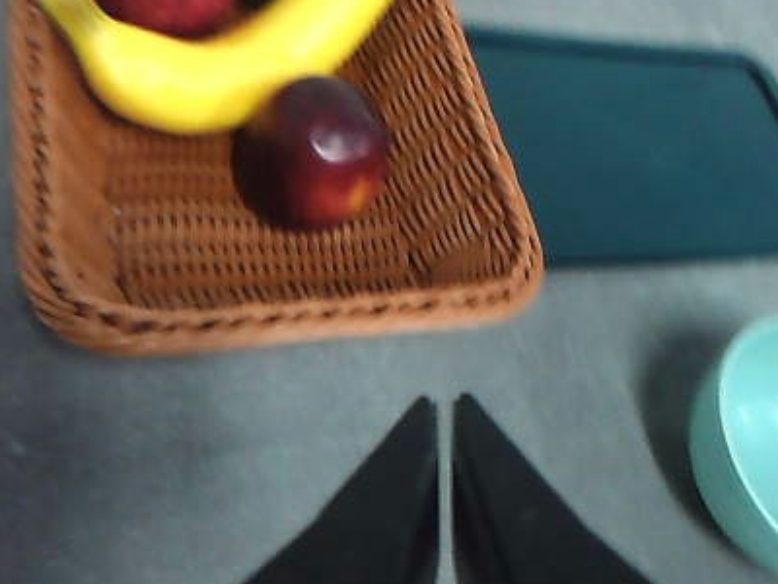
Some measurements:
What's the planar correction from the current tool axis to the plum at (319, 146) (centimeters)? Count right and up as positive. -5.1, -2.8
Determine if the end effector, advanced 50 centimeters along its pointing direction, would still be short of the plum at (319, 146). no
